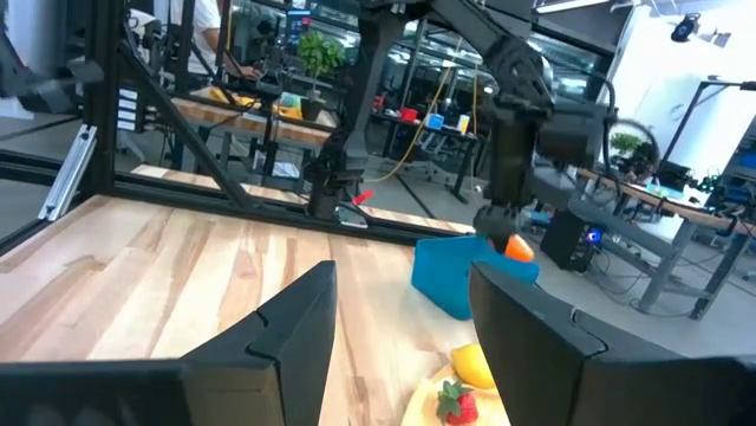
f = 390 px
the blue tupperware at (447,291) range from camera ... 53.3 cm
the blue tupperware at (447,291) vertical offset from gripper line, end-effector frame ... Down: 23.5 cm
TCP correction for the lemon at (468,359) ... Right: 8.9 cm; down: 23.7 cm
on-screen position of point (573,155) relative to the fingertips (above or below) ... Above
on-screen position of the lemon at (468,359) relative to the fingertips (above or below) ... Below
